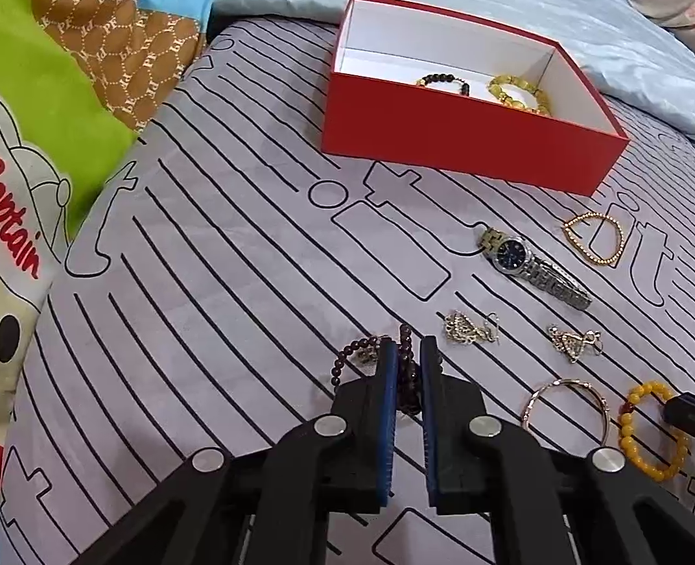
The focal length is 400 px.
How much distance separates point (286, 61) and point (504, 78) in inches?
9.02

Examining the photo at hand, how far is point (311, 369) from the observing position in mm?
193

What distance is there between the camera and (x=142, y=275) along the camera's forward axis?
203 millimetres

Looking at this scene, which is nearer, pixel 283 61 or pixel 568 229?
pixel 568 229

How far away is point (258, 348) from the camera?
0.194 meters

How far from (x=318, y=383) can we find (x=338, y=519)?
6.7 cm

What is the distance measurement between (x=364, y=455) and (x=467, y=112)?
22.3 cm

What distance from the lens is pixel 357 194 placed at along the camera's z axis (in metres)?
0.255

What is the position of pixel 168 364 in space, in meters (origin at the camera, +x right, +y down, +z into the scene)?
(-0.090, 0.042, 0.182)

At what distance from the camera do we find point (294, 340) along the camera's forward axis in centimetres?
20.0

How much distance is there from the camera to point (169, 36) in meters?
0.334

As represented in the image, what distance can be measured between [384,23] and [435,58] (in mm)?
68

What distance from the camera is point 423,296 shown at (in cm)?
22.1

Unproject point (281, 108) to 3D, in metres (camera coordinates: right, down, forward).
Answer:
(-0.056, -0.136, 0.292)

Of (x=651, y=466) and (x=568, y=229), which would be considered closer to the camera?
(x=651, y=466)

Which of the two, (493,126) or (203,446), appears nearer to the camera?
(203,446)

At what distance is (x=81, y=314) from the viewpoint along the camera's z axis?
0.186 m

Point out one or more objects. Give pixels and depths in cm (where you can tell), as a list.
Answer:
- yellow bead bracelet (518,90)
- red box (472,129): 24.2 cm
- dark red bead bracelet (351,354)
